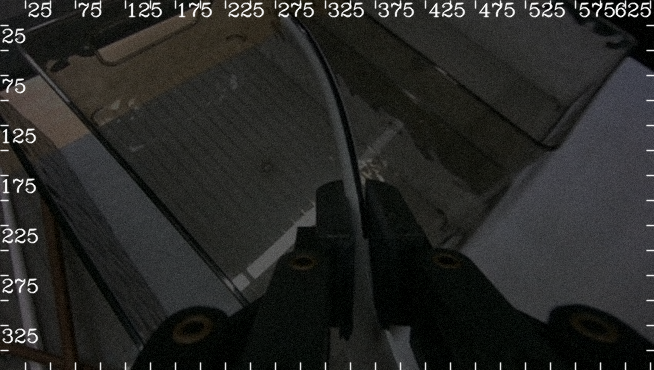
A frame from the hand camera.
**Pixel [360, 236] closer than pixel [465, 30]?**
yes

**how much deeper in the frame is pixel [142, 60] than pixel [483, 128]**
38 mm

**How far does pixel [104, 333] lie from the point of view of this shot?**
197 mm

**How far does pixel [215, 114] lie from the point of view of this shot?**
271 mm

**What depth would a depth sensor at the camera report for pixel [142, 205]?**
234 mm

